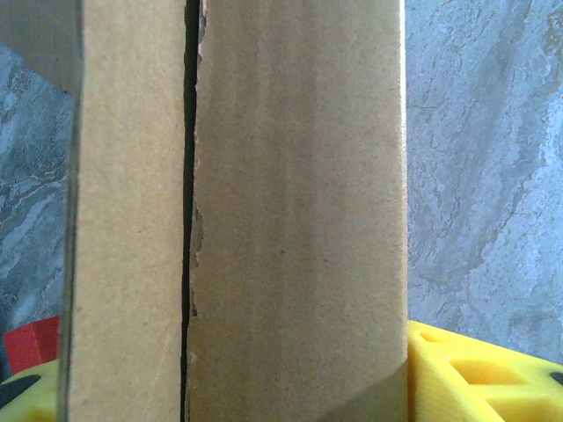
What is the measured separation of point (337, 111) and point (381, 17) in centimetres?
2.3

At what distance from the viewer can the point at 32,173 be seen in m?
0.30

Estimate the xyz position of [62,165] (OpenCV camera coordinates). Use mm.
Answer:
(-191, -39, 292)

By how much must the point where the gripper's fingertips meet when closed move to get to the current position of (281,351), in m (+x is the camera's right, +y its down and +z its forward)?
(-0.002, -0.007, -0.024)

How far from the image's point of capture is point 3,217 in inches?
11.91

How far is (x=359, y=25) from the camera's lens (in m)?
0.07

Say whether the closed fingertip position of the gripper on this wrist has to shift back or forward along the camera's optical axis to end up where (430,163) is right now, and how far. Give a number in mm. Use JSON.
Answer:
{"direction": "forward", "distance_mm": 131}

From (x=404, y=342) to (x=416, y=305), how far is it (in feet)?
0.55

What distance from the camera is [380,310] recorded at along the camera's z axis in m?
0.07

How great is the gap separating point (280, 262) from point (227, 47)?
0.151ft

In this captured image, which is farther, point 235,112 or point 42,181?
point 42,181

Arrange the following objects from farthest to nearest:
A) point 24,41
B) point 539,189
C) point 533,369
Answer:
point 24,41
point 539,189
point 533,369

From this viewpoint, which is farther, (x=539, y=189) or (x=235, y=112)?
(x=539, y=189)

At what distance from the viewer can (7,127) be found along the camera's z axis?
30.9 centimetres

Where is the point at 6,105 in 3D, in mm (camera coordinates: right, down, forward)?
(-254, -96, 311)

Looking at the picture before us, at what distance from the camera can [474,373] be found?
0.07m

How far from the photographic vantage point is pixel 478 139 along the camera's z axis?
21.9 centimetres

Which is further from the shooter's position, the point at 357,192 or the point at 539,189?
the point at 539,189

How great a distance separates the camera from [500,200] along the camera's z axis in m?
0.21

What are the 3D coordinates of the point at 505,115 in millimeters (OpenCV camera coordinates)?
(139, -61, 216)

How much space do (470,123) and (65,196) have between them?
31.5 cm

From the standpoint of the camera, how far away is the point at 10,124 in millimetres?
309

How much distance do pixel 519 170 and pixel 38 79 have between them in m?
0.39

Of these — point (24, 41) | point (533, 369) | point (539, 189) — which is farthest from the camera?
point (24, 41)

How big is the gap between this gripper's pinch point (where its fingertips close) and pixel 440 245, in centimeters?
16.0

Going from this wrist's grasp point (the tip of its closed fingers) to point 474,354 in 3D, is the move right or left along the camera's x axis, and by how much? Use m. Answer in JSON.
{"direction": "right", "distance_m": 0.037}

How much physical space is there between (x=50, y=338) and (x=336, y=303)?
0.914ft
